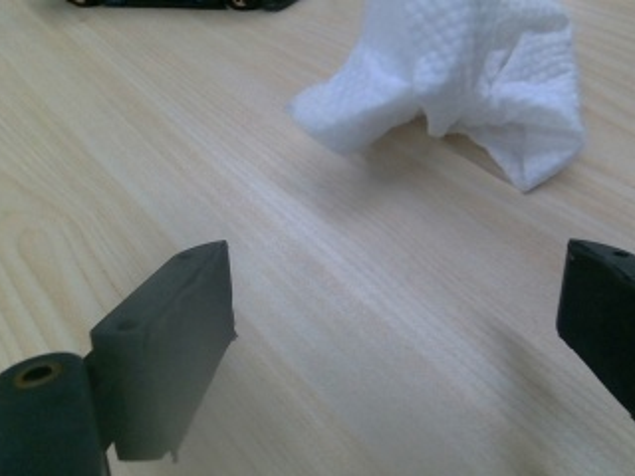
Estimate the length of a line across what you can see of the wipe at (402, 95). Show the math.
Physical size ≈ 9.2 cm
Opposite edges: (298, 95), (578, 95)
Size in pixels = 578 − 298 = 280 px
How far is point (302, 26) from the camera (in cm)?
20.7
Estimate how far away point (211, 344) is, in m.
0.086
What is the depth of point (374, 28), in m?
0.130
